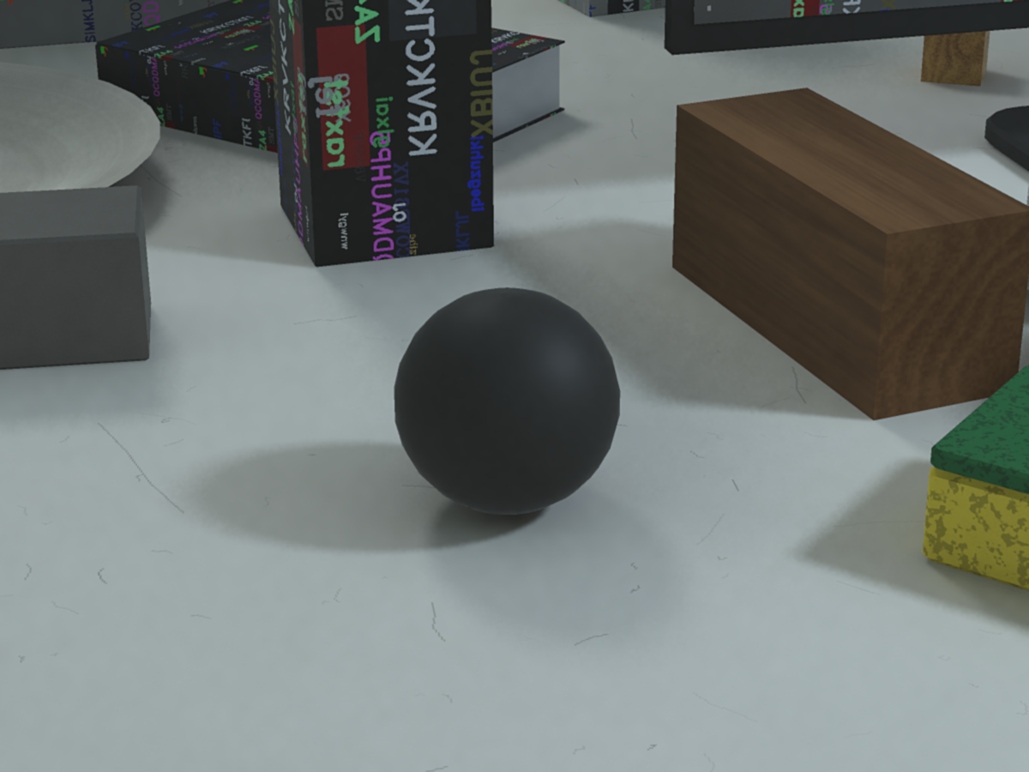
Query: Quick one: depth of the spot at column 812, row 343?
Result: It's roughly 27.8 in from the lens.
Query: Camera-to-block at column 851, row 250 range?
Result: Depth: 26.4 in.
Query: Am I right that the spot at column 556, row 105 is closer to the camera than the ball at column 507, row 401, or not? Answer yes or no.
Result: No
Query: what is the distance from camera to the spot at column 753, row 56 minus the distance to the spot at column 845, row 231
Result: The spot at column 753, row 56 is farther by 15.3 in.
